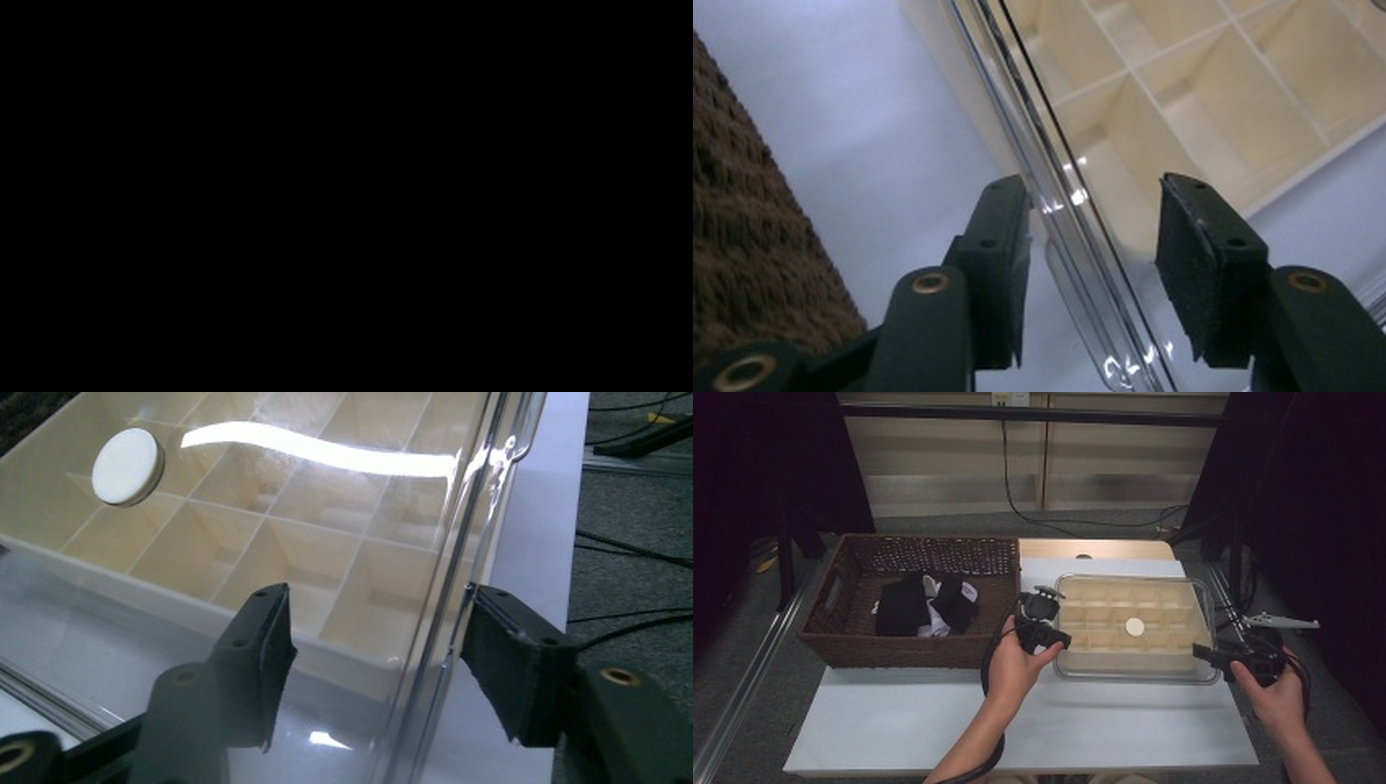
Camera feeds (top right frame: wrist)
How distant is the surface at (x=904, y=194) from the surface at (x=1242, y=358) in cm? Number only. 15.1
Is the surface at (x=1191, y=0) nearer to the camera than the surface at (x=969, y=319), or the other way round? surface at (x=969, y=319)
Any idea how far the surface at (x=1191, y=0) is from the surface at (x=1273, y=378) in cm? Number only. 18.4
